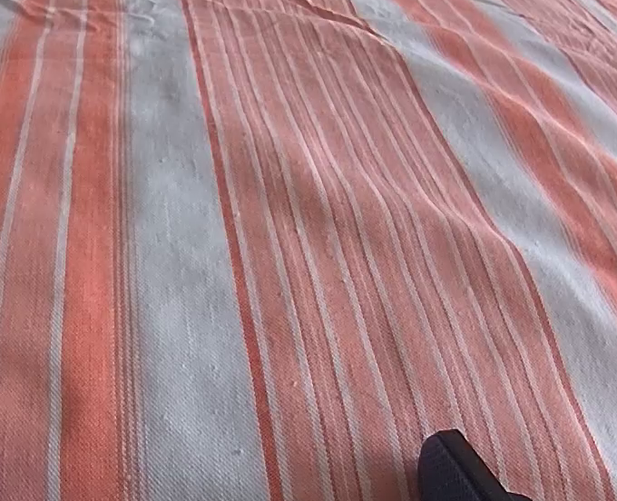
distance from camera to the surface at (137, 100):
18 centimeters
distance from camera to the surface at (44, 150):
16 centimeters
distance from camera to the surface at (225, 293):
14 centimeters
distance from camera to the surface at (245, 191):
16 centimeters
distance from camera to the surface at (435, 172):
18 centimeters
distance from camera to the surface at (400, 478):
11 centimeters
